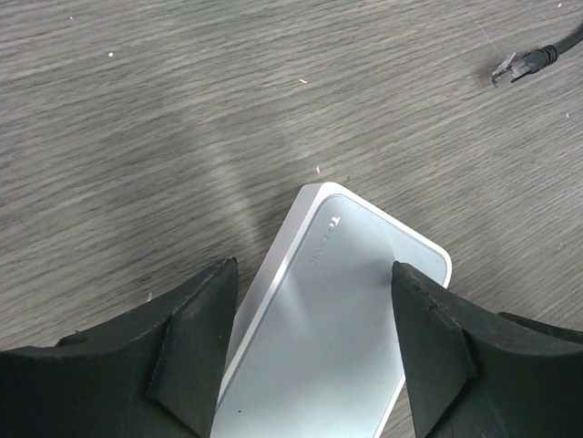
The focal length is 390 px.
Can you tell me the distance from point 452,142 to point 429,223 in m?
0.040

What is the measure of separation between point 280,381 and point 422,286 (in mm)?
62

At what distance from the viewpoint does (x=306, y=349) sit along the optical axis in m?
0.139

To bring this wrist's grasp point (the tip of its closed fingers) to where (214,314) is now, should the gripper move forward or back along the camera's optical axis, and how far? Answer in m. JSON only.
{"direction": "back", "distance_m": 0.030}

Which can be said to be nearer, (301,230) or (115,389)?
(115,389)

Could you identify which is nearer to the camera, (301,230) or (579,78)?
(301,230)

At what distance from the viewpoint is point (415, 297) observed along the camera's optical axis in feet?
0.356

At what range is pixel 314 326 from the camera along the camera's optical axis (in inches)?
5.49

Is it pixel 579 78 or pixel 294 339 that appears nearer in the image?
pixel 294 339

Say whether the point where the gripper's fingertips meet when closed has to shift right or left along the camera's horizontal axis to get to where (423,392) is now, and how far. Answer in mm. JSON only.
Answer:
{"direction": "right", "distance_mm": 27}

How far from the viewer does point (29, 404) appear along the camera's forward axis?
0.050 metres

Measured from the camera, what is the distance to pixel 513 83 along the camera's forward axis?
19.1 centimetres

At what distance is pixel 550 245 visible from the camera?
0.672 ft

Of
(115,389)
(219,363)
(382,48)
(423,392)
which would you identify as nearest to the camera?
(115,389)

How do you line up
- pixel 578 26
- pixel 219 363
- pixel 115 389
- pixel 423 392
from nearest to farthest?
pixel 115 389 < pixel 423 392 < pixel 219 363 < pixel 578 26

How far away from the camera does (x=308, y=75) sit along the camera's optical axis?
0.159 meters

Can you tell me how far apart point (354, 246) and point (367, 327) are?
0.031m

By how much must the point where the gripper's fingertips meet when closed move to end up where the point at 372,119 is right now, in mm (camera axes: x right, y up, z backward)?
(27, 62, -19)

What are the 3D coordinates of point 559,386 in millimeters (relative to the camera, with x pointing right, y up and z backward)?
(34, -21, -46)

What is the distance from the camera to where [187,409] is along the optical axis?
0.313ft

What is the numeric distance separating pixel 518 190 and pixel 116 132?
18.7 cm

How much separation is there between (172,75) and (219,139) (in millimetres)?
27

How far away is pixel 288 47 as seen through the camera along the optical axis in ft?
0.511

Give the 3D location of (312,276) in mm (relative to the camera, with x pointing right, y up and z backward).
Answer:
(8, -20, -139)

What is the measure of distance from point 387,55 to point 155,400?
0.512ft

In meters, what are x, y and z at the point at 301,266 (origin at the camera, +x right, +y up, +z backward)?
(0.004, -0.017, -0.137)

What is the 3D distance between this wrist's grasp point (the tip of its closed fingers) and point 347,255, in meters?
0.015
